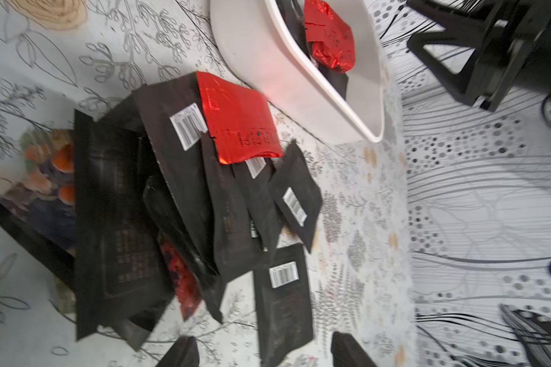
**Question:** Which way, rightward or leftward in the camera's view, must the red sachet located at (329, 33) be slid to knock into the barcode label located at (187, 122)?
A: rightward
B: leftward
**Answer:** B: leftward

**Question:** Under the rule 'ignore the red sachet located at (329, 33) unless it is the farther of it and the barcode label located at (187, 122) from the lens', is the red sachet located at (329, 33) ignored?
A: yes
B: no
**Answer:** B: no

**Question:** If the gripper moved sideways into the red sachet located at (329, 33), which side of the gripper, right or left, would trail behind the contact, as the camera sees it?
A: right
B: left
**Answer:** B: left

**Question:** Of the two upright gridlines in a rule-of-thirds overlay, which one, right or left, is closer to the barcode label located at (187, 122)?
A: right
B: left
**Answer:** B: left

